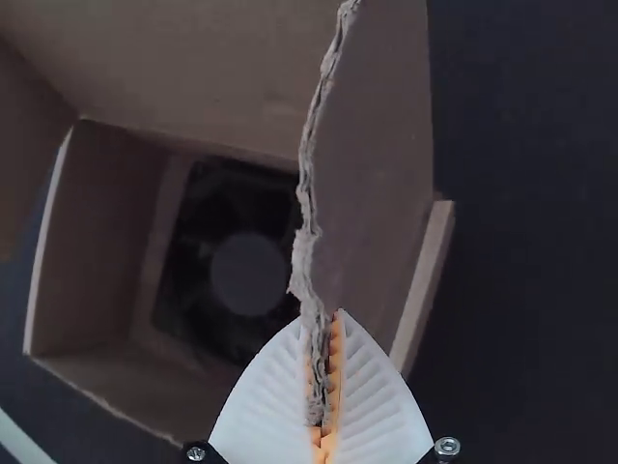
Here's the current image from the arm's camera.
viewer distance to the cooling fan located at (242, 274) (cm): 25.4
distance camera to the surface at (516, 254) (cm): 24.9
front-most of the surface at (63, 368), the surface at (430, 234): surface at (430, 234)
the surface at (277, 279) depth (from camera) (cm): 24.8
the surface at (414, 298) z distance from camera (cm): 17.8
less depth (the surface at (20, 370) vs the surface at (582, 326)): surface at (582, 326)
